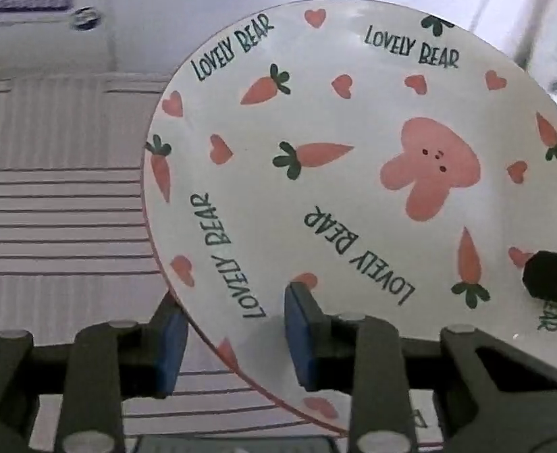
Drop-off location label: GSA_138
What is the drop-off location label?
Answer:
The drop-off location label is GSA_138.
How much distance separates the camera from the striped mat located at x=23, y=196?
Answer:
28.6 centimetres
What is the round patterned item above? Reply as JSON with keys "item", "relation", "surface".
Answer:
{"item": "round patterned item", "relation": "above", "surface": "grey surface with parallel lines"}
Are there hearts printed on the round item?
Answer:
Yes, there are hearts printed on it.
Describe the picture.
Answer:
A round, pale item printed with words and pink and orange pictures is seen over a grey lined surface, with black gripper fingers in the foreground.
